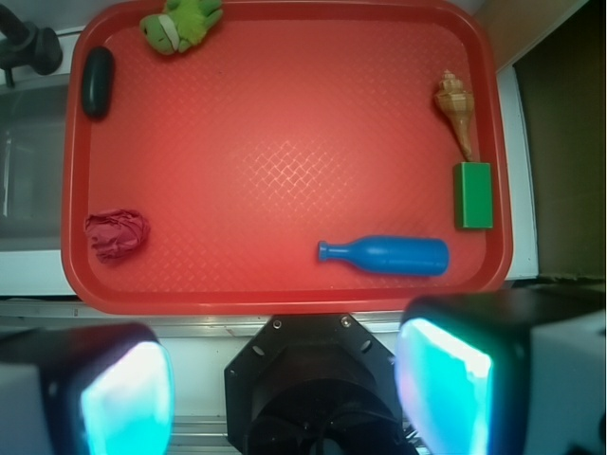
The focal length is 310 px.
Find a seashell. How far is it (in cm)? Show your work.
Location: (455, 106)
Opposite edges: (449, 121), (473, 107)
Span in the image = sqrt((473 - 449)**2 + (121 - 107)**2) = 28 px
Physical span ~ 2.8 cm
Distance = focal length * physical span / span in the image = 310 * 2.8 / 28 = 31.0 cm
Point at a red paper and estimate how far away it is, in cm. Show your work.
Location: (116, 234)
Opposite edges: (113, 211), (122, 257)
Span in the image = sqrt((122 - 113)**2 + (257 - 211)**2) = 47 px
Physical span ~ 4.1 cm
Distance = focal length * physical span / span in the image = 310 * 4.1 / 47 = 27.0 cm
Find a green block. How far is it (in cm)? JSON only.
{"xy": [472, 195], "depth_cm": 28.8}
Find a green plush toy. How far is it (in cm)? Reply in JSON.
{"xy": [179, 24], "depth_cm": 28.2}
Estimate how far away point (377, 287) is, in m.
0.290
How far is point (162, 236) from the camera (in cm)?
28.8
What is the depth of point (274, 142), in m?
0.298
